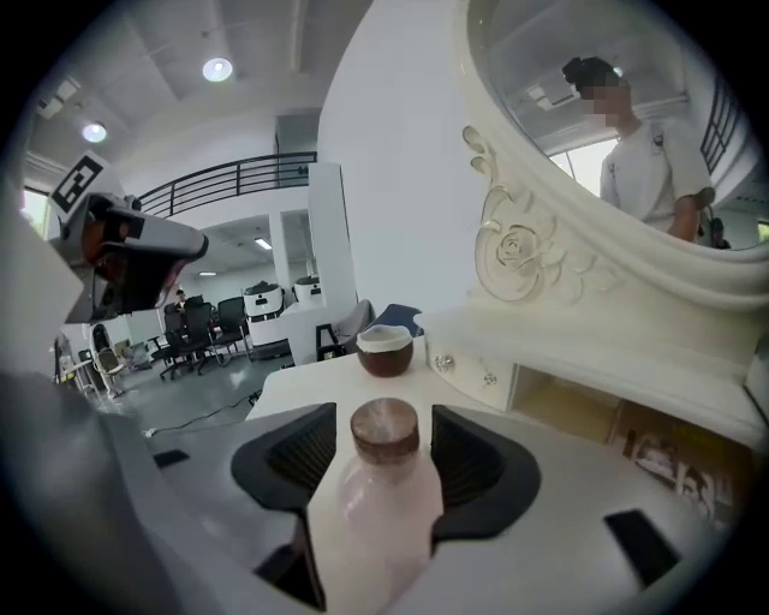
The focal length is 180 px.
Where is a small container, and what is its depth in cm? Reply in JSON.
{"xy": [386, 348], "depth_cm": 26.9}
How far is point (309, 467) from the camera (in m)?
0.066
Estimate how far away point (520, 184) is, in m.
0.178
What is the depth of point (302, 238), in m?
3.764
